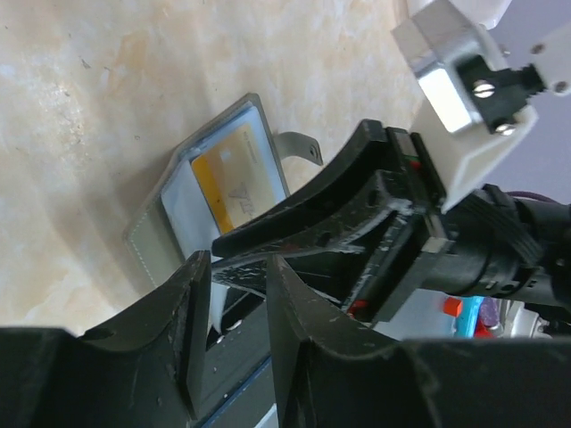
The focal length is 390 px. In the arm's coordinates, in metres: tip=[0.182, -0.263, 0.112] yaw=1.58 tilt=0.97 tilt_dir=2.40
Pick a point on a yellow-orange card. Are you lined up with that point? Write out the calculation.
Yellow-orange card: pixel (227, 168)
Going straight down, the gripper lands at: (110, 221)
Offset right in the image ≈ 0.077 m
Offset up in the image ≈ 0.025 m
Image right, in the arm's axes = (cos(yaw), sin(yaw)) = (cos(1.58), sin(1.58)) = (-0.009, 1.000)
Image up, in the arm's axes = (-sin(yaw), cos(yaw)) = (-1.000, -0.009)
Move = offset right × image right + offset up × image up = 0.077 × (-0.009, 1.000) + 0.025 × (-1.000, -0.009) = (-0.026, 0.077) m
New position = tip + move = (0.182, -0.263) + (-0.026, 0.077) = (0.156, -0.186) m
Length of the move = √((-0.026)² + 0.077²) = 0.081 m
Lined up (within 0.02 m)? 0.081 ≥ 0.02, so no
